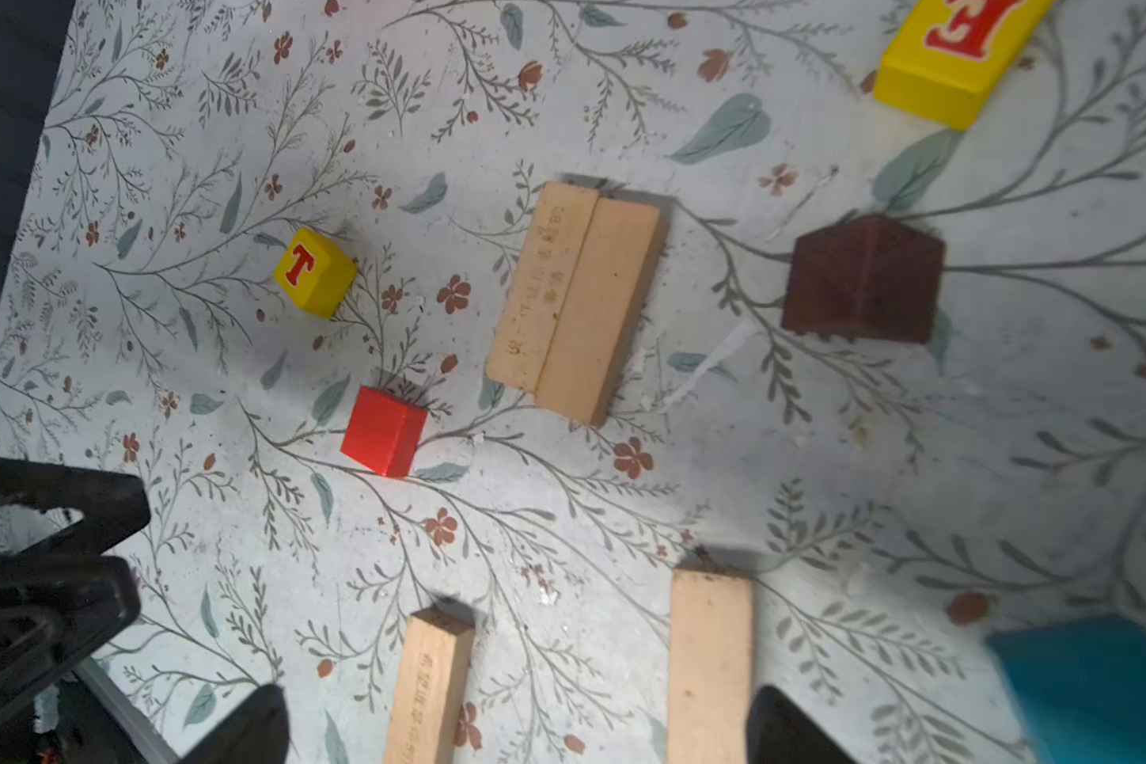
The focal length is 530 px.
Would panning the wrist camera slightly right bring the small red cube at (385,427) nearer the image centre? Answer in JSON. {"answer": "no"}
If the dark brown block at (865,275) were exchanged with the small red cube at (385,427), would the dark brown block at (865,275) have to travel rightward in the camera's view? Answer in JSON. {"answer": "no"}
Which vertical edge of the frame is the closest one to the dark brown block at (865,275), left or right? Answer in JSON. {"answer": "right"}
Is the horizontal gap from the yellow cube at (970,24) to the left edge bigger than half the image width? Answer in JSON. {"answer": "yes"}
